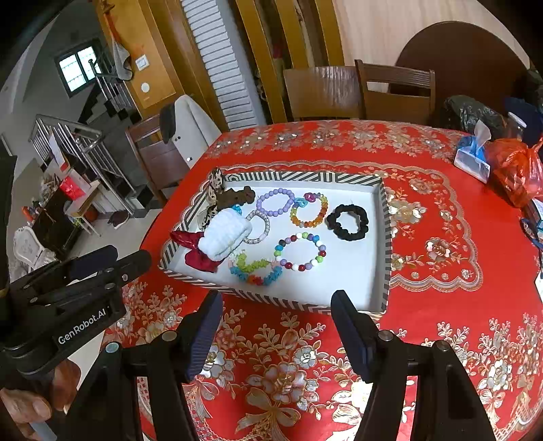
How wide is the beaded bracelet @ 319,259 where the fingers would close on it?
6.9 centimeters.

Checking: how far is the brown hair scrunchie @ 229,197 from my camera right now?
38.3 centimeters.

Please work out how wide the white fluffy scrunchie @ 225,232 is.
5.5 centimeters.

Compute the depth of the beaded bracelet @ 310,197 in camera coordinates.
35.5 centimeters.

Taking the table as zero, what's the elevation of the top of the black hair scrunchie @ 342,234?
2.3 centimeters.

